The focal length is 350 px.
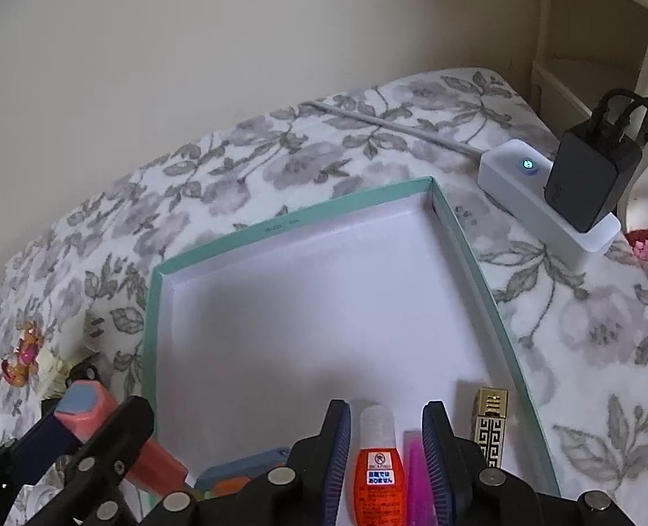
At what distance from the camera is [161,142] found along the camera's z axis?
1.415ft

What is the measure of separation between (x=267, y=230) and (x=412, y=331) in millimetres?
128

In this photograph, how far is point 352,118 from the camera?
1.165 feet

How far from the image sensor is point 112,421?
0.334 ft

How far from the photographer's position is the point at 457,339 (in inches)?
7.72

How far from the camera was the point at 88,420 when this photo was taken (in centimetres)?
10.2

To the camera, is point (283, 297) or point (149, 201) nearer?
point (283, 297)

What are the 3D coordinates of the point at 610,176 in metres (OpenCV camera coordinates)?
(0.149, -0.055, 0.139)

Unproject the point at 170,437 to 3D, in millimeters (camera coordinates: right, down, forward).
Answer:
(-115, 117, 212)

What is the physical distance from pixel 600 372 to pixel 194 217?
0.360 metres

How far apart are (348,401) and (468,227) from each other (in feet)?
0.490

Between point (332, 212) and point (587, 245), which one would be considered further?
point (332, 212)

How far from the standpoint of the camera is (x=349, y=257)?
25.0cm

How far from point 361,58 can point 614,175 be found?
34.0 cm

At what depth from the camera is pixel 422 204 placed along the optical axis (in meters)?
0.254

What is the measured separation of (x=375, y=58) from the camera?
1.268 ft

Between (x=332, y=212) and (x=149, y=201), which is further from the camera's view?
(x=149, y=201)

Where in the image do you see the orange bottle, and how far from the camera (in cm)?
[378,481], 14.6 cm
